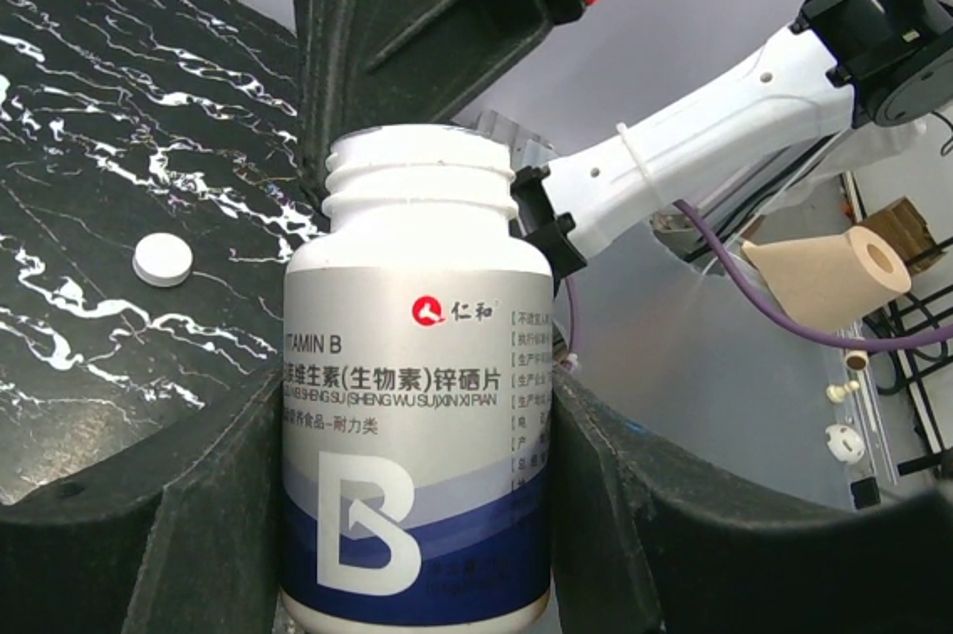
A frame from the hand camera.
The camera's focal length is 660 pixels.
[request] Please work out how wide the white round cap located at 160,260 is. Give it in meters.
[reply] 0.039
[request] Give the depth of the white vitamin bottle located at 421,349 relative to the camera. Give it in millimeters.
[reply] 101
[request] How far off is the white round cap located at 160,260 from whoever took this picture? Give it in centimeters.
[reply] 47.2
